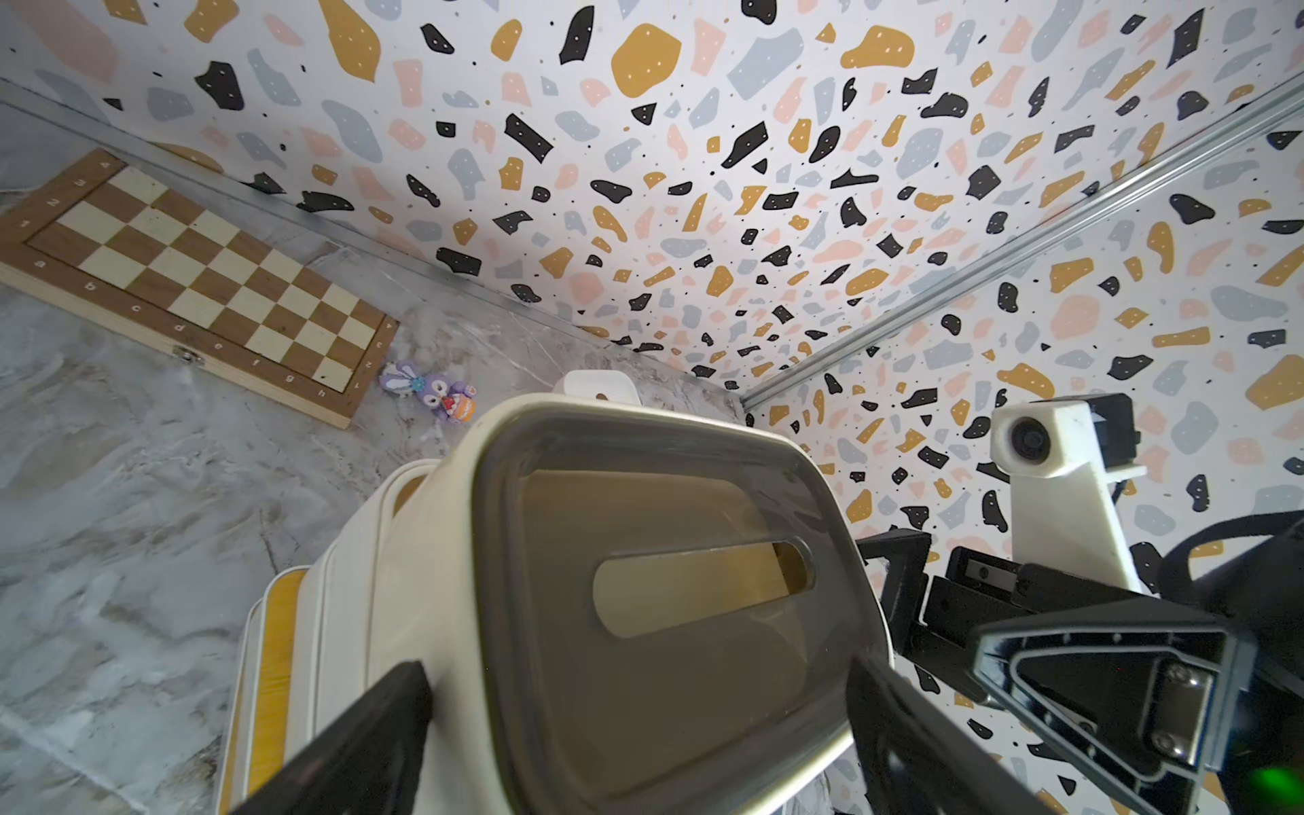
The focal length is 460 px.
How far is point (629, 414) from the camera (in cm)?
14.8
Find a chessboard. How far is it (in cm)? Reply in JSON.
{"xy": [111, 244], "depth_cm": 34.7}
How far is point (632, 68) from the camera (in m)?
0.435
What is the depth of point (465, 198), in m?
0.531
